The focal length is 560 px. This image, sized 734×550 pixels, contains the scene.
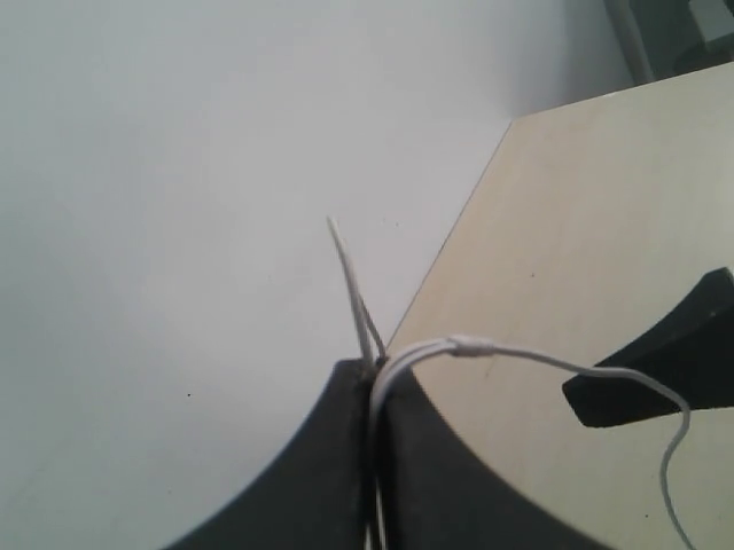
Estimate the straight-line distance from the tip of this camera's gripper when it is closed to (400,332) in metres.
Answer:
0.474

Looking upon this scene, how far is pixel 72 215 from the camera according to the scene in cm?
36.8

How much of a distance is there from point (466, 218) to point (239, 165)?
0.322 m

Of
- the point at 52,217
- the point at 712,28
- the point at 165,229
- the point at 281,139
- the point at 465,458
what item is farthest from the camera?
the point at 712,28

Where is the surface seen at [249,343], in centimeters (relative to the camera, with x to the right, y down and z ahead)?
(-9.5, 7.7, 46.9)

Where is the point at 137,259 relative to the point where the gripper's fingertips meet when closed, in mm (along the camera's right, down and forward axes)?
(-161, -25, 279)

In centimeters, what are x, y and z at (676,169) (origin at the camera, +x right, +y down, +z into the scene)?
(31.4, -8.2, 57.3)

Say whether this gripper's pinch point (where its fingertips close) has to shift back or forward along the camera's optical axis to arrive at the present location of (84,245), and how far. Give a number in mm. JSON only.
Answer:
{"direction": "forward", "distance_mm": 254}

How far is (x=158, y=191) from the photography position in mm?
411

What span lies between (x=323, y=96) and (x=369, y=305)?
21.0 cm

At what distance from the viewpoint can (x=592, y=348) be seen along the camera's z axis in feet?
1.510

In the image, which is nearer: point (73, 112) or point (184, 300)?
point (73, 112)

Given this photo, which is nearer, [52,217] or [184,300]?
[52,217]

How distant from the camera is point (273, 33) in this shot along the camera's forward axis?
0.491 meters

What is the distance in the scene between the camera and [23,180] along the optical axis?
34.7 cm

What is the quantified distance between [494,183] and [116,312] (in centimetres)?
48.3

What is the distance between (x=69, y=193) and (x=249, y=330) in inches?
6.84

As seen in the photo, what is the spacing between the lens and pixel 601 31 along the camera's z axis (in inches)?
42.94

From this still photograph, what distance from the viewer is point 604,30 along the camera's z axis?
1107mm

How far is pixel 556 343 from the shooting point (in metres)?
0.481

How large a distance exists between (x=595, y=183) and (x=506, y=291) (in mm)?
169

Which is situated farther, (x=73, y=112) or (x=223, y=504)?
(x=223, y=504)

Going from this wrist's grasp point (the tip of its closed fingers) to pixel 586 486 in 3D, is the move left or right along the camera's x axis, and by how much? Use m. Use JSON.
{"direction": "right", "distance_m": 0.147}

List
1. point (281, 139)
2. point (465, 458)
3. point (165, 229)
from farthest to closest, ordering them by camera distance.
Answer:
point (281, 139)
point (165, 229)
point (465, 458)

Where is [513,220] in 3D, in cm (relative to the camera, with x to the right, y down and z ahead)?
(16.8, -3.4, 63.9)

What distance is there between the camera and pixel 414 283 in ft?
2.069

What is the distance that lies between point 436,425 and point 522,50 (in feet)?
2.783
